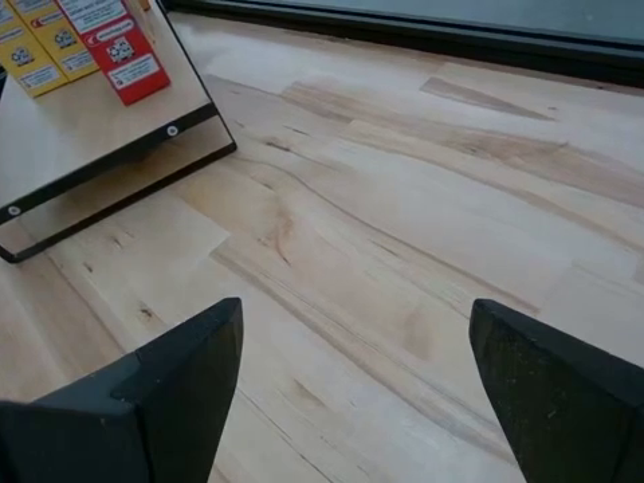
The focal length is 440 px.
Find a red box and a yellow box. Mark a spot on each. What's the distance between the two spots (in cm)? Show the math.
Red box: at (103, 22), depth: about 32.4 cm
Yellow box: at (6, 35), depth: about 39.1 cm
Offset in the image plane: about 12.4 cm
Depth offset = 39.1 - 32.4 = 6.7 cm
Distance = sqrt(offset in the image plane^2 + depth offset^2) = sqrt(12.4^2 + 6.7^2) = 14.1 cm
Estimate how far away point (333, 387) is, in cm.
21.4
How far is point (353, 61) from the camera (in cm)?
40.7
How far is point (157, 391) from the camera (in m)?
0.063
